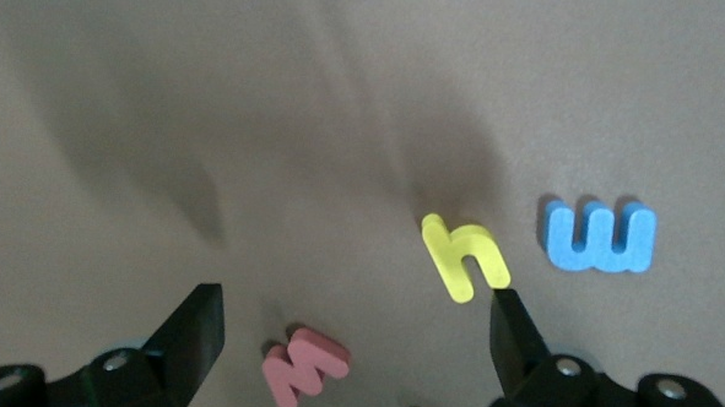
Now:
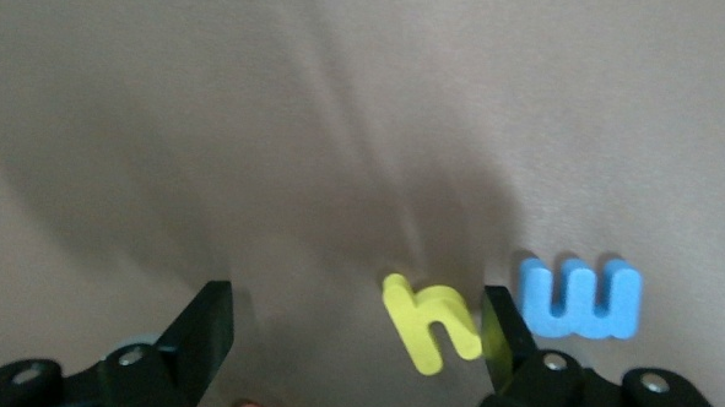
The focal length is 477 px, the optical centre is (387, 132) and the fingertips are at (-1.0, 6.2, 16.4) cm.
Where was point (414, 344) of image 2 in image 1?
[449, 275]
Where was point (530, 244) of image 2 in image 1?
[554, 188]
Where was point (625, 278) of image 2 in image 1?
[641, 219]
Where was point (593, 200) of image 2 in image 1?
[613, 148]
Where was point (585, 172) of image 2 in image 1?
[607, 122]
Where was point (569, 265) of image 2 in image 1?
[590, 207]
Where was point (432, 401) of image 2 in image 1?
[464, 325]
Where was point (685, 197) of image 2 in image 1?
[700, 146]
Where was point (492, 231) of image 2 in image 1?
[519, 176]
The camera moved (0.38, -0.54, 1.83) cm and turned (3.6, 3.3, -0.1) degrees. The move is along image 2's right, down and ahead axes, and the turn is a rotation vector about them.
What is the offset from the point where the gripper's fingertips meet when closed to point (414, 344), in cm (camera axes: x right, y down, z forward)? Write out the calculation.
Same point in image 1: (449, 275)
Lens distortion: small
Corrected for the turn = (449, 275) rotated by (-3.6, -3.3, 0.1) degrees = (422, 307)
Shift in y = 307 − 344 = -37 px
Pixels from centre = 307 − 132 = 175 px
Depth = (focal length × move down − pixels from centre × move ahead) / shift = (477 × (-0.54) − 175 × 1.83) / (-37) = (-257.58 − 320.25) / (-37) = -577.83 / (-37) = 15.6 cm
Right of the camera = (x − centre x) × depth / focal length = (414 − 387) × 15.6 / 477 = 0.9 cm
Down from the camera = (y − centre y) × depth / focal length = (344 − 132) × 15.6 / 477 = 6.9 cm
Offset = (right, down, depth) − fingertips = (0.9, 6.9, 15.6) − (-1.0, 6.2, 16.4) = (1.9, 0.7, -0.8) cm
Is that point where the fingertips would close? yes
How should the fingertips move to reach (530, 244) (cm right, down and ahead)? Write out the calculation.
Same point in image 1: (554, 188)
Lens distortion: small
Corrected for the turn = (554, 188) rotated by (-3.6, -3.3, 0.1) degrees = (525, 218)
Shift in y = 218 − 244 = -26 px
Pixels from centre = 218 − 132 = 86 px
Depth = (focal length × move down − pixels from centre × move ahead) / shift = (477 × (-0.54) − 86 × 1.83) / (-26) = (-257.58 − 157.38) / (-26) = -414.96 / (-26) = 16.0 cm
Right of the camera = (x − centre x) × depth / focal length = (530 − 387) × 16.0 / 477 = 4.8 cm
Down from the camera = (y − centre y) × depth / focal length = (244 − 132) × 16.0 / 477 = 3.8 cm
Offset = (right, down, depth) − fingertips = (4.8, 3.8, 16.0) − (-1.0, 6.2, 16.4) = (5.8, -2.4, -0.4) cm
Is that point where the fingertips would close? no
